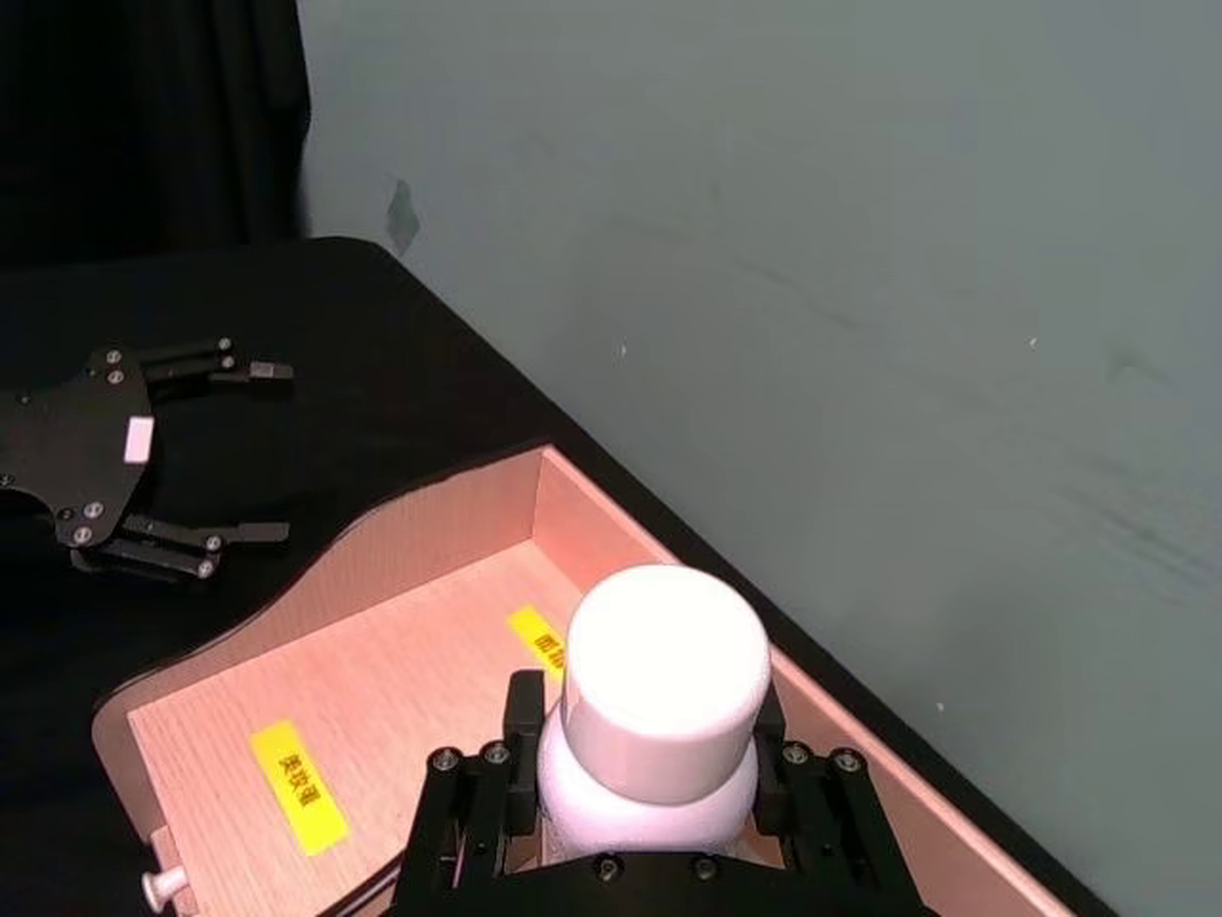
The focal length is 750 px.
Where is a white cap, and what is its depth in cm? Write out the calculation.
Location: (669, 669)
Opposite edges: (622, 795), (696, 572)
Apparent size = √((696 - 622)² + (795 - 572)²) = 235 px
True size ≈ 3.9 cm
Distance = focal length · true size / apparent size = 750 · 3.9 / 235 = 12.4 cm
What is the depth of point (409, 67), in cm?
64.6
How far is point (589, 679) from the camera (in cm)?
11.6
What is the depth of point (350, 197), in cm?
82.6
